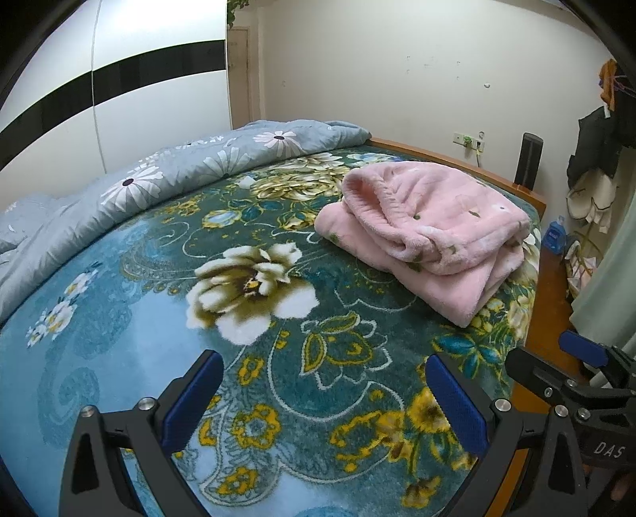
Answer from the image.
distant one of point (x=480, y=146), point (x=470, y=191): point (x=480, y=146)
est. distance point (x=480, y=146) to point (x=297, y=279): 1844 millimeters
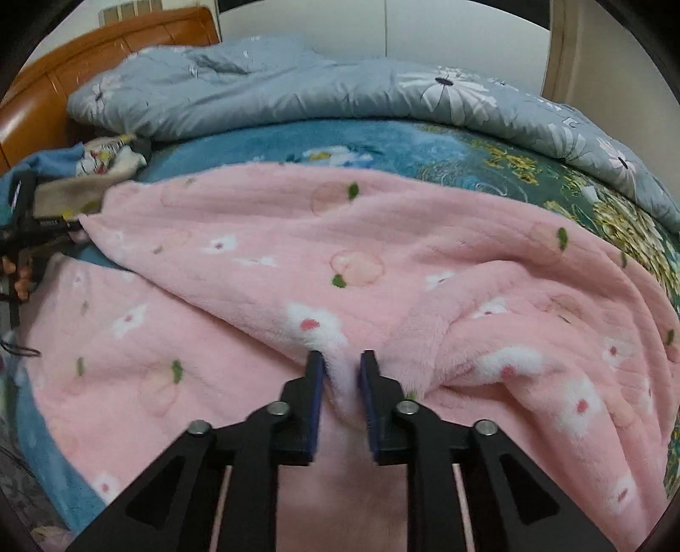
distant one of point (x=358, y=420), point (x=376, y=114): point (x=376, y=114)
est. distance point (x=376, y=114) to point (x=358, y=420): 473 millimeters
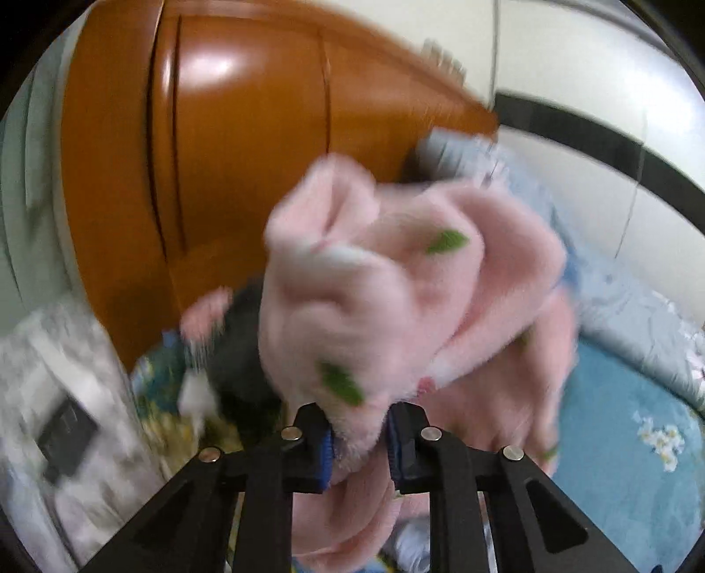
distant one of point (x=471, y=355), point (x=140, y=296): point (x=140, y=296)
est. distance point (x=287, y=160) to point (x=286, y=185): 41 millimeters
